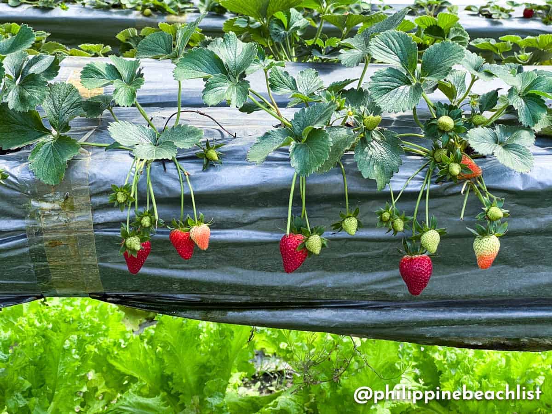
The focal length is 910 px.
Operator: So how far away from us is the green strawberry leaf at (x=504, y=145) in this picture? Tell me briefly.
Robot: Its depth is about 34.3 inches.
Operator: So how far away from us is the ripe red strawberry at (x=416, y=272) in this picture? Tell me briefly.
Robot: Its depth is about 34.2 inches.
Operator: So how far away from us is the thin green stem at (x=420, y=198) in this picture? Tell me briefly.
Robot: Its depth is about 35.2 inches.
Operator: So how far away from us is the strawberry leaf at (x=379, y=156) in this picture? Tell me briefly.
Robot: Its depth is about 33.8 inches.
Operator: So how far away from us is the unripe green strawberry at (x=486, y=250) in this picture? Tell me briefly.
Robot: Its depth is about 33.8 inches.
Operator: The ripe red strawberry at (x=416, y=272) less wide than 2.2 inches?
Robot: yep
